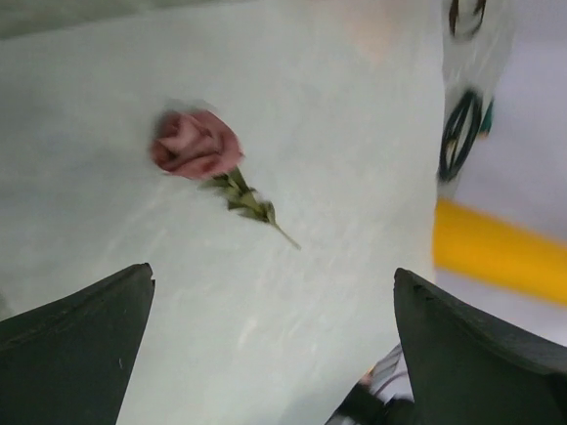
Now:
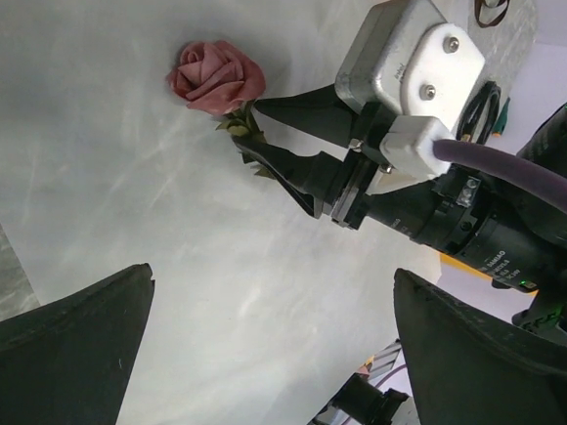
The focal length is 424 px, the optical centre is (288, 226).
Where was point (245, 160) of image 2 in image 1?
[231, 207]
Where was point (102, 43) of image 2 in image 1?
[86, 125]
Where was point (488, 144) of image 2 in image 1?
[474, 147]
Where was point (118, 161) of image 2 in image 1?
[110, 226]
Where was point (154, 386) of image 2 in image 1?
[161, 422]
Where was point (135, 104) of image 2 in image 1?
[122, 172]
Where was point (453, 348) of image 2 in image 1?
on the gripper
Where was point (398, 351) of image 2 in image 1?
[399, 354]
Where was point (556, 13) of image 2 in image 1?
[532, 14]
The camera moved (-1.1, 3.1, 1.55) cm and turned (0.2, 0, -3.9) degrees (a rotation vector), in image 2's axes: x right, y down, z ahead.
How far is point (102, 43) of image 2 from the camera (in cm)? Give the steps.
In image 1: (86, 125)
Lens distortion: small
Corrected for the turn = (86, 125) rotated by (-0.2, 0, 3.9) degrees = (93, 113)
Shift in y = 113 - 43 = 70 px
Pixels from centre = 113 - 226 = -113 px
Depth = (focal length × move down - pixels from centre × move ahead) / shift = (424 × 3.1 - (-113) × 1.55) / 70 = (1314.4 - (-175.15)) / 70 = 1489.55 / 70 = 21.3 cm
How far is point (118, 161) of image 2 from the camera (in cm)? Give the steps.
In image 1: (110, 226)
Lens distortion: small
Corrected for the turn = (110, 226) rotated by (-0.2, 0, 3.9) degrees = (110, 215)
Shift in y = 215 - 161 = 54 px
Pixels from centre = 215 - 226 = -11 px
Depth = (focal length × move down - pixels from centre × move ahead) / shift = (424 × 3.1 - (-11) × 1.55) / 54 = (1314.4 - (-17.05)) / 54 = 1331.45 / 54 = 24.7 cm
